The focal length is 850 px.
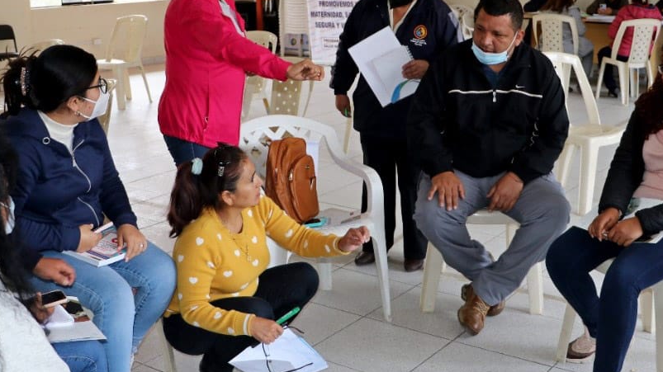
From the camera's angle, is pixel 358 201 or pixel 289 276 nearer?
pixel 289 276

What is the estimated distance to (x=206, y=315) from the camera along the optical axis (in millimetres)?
2389

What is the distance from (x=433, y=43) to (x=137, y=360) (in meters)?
1.70

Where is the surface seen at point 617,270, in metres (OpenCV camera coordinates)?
(0.82, 0.24, 2.48)

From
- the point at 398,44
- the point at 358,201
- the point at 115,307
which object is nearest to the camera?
the point at 115,307

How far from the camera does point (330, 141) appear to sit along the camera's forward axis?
353 centimetres

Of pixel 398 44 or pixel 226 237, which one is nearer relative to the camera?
pixel 226 237

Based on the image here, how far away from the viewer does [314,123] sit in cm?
349

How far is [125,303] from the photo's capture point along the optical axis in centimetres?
233

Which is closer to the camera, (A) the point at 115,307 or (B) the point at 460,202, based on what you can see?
(A) the point at 115,307

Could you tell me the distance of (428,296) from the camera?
331 centimetres

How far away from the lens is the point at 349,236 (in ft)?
8.51

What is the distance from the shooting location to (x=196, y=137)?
123 inches

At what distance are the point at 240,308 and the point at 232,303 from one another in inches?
1.4

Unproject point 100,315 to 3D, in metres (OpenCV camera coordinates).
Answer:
(-0.63, 0.35, 2.30)

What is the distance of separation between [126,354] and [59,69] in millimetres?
822

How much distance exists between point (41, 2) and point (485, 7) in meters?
8.30

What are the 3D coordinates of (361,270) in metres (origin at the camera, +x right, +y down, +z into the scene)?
(0.13, 0.38, 3.78)

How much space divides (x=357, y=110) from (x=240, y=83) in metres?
0.64

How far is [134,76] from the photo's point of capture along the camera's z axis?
10.4 meters

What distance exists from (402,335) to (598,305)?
2.44 feet

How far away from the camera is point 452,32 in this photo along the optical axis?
3497mm

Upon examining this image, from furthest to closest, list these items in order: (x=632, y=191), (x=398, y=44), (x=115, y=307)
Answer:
(x=398, y=44) > (x=632, y=191) > (x=115, y=307)
